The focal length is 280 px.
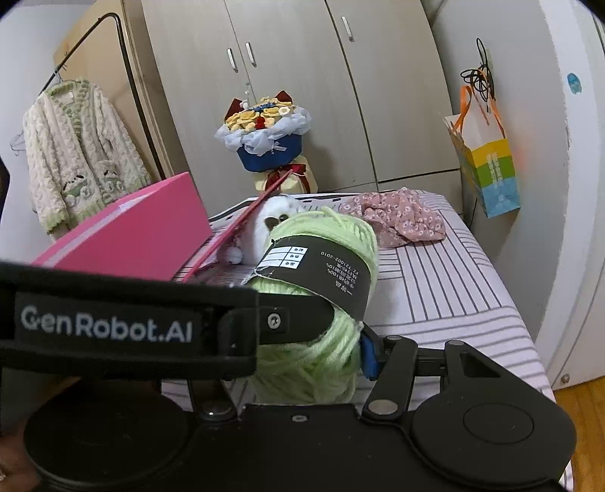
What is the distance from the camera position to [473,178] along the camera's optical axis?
22.80 inches

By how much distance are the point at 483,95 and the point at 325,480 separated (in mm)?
797

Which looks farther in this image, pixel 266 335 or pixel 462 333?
pixel 462 333

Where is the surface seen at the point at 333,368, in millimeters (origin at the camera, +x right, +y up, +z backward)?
(14, -42, -107)

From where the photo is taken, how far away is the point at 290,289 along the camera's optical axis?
0.382 feet

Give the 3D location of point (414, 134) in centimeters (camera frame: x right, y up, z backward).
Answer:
(41.7, 46.4, -88.7)

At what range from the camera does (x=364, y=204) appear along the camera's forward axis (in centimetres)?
28.8

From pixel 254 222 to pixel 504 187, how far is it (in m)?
0.600

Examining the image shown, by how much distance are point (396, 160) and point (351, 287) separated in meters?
0.966

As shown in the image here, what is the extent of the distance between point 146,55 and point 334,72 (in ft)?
3.073

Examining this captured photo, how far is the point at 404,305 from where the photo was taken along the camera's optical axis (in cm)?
20.5

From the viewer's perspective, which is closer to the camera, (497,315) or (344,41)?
(497,315)

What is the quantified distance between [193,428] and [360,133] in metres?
1.028

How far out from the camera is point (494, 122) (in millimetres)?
492

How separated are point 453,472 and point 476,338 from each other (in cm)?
15.4

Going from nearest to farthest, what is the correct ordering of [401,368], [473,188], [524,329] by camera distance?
[401,368], [524,329], [473,188]

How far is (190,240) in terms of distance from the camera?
391 mm

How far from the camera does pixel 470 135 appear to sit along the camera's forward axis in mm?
503

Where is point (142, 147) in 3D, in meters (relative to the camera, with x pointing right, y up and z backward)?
(-0.751, 0.551, -1.120)

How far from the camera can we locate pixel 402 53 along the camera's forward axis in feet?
2.420

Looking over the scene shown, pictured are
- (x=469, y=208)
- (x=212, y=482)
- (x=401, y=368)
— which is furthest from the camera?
(x=469, y=208)

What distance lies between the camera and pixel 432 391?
12.9 centimetres

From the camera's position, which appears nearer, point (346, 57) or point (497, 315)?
point (497, 315)
